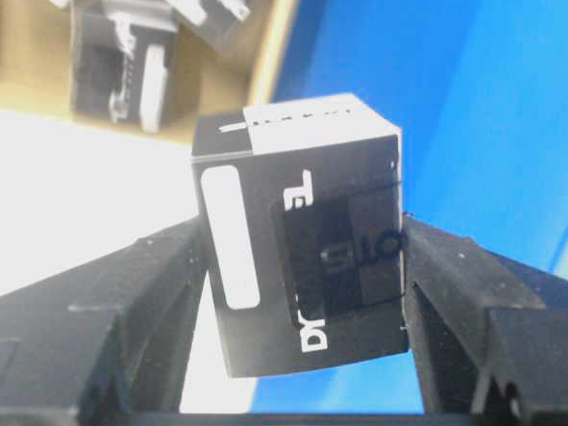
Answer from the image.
Find the distance between the spot at pixel <284, 27> and the camera. (in cm) Round it. Answer: 30 cm.
checking depth order, the spot at pixel <209, 68> or the spot at pixel <53, 351> nearer the camera? Answer: The spot at pixel <53, 351>.
Give the 3D distance separating the spot at pixel <53, 351> and the spot at pixel <239, 161>. (in cm) Round it. Answer: 7 cm.
Which one is closer up, the spot at pixel <6, 260> or the spot at pixel <239, 161>? Answer: The spot at pixel <239, 161>.
What depth does the camera see the spot at pixel <502, 263> at? (in cm) Round it. Answer: 11 cm.
